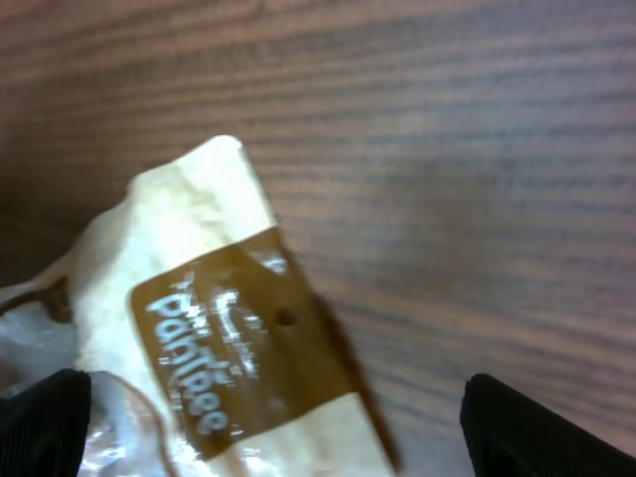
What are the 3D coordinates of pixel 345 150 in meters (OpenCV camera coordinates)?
(0.010, -0.033, 0.162)

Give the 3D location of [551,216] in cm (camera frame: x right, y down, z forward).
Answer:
(7.6, -0.7, 14.7)

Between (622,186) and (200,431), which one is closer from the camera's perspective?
(622,186)

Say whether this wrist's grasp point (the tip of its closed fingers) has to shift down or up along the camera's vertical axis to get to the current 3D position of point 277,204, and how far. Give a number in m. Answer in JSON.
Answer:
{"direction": "up", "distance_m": 0.048}

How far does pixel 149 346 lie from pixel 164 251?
40mm

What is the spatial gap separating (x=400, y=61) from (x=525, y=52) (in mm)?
39

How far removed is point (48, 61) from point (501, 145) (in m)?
0.20

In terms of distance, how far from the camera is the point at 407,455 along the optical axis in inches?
6.50

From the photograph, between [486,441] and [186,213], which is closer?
[486,441]

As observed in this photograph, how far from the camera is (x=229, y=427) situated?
0.17m

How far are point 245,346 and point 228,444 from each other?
0.04m

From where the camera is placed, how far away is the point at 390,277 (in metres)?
0.16

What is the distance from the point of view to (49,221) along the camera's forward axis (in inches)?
7.84

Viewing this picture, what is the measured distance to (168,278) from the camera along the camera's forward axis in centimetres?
17.2

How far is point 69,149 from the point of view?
193 millimetres

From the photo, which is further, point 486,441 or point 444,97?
point 444,97

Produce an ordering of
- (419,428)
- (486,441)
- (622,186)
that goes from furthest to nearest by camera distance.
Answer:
(419,428), (622,186), (486,441)

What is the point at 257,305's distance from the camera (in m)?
0.17

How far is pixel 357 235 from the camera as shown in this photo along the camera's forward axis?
16.3 cm

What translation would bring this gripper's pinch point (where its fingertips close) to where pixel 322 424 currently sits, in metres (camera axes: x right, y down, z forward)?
(0.011, 0.036, 0.069)

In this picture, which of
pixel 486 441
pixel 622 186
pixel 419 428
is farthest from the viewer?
pixel 419 428

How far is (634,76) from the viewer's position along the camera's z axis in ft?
0.46

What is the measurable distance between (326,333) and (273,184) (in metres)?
0.06

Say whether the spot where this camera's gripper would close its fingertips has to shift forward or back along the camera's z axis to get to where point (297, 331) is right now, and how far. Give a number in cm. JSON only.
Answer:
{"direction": "forward", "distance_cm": 7.2}

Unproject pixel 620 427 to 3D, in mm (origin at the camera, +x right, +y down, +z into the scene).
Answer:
(97, 61, 148)

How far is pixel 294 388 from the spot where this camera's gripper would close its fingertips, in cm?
7.3

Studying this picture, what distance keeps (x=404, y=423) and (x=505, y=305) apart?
5.7 centimetres
